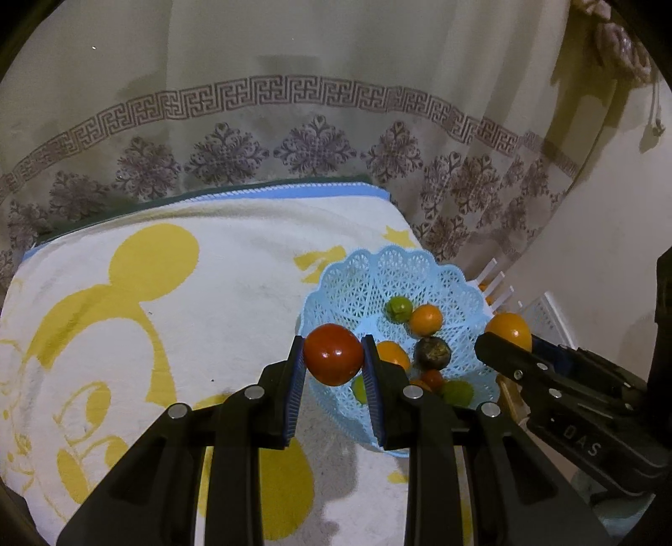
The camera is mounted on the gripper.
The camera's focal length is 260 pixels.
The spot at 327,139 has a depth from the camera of 40.0 centimetres.
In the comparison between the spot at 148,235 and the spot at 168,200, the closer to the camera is the spot at 148,235.
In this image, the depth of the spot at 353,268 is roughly 27.2 centimetres.
